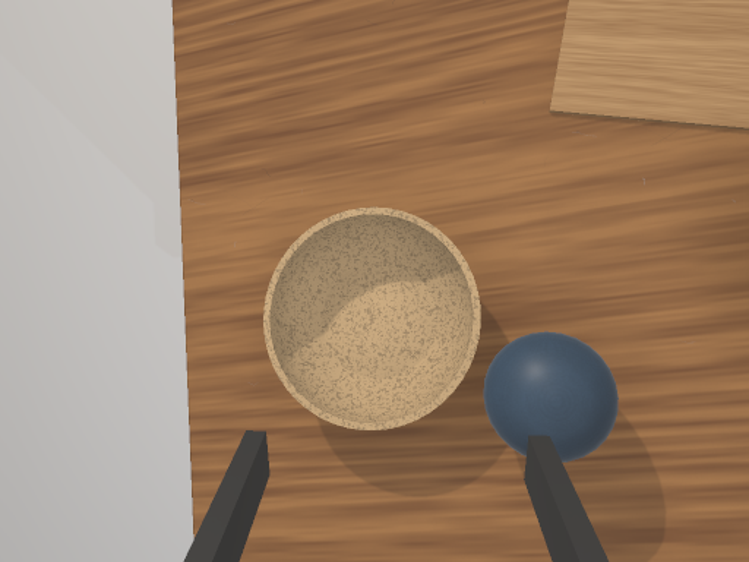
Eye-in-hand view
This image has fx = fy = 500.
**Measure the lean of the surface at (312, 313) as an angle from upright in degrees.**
56 deg

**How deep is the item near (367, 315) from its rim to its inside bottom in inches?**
1in

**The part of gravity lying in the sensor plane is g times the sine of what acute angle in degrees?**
14 deg

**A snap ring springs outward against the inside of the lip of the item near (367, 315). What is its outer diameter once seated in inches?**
4in

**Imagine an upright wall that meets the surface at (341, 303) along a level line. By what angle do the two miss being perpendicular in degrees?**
0 deg

